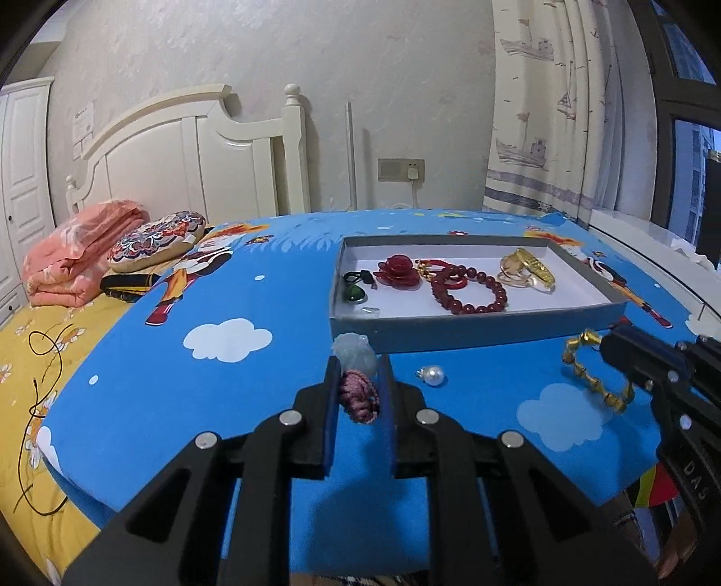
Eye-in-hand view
the spot at pixel x=197, y=251 to the spot at pixel x=253, y=370 dist (centimetres)	32.1
3D distance between the spot at pixel x=277, y=180 and the spot at pixel x=404, y=350 (centimetres)	95.7
Euclidean the spot at pixel x=493, y=203–the spot at pixel x=134, y=282 (centimetres)	108.2
distance from camera to the spot at pixel x=197, y=251 (centimetres)	40.8
the spot at pixel x=134, y=282 z-depth (centimetres)	59.3
depth order the spot at pixel x=277, y=180 vs the spot at pixel x=404, y=350 - farther	spot at pixel x=277, y=180
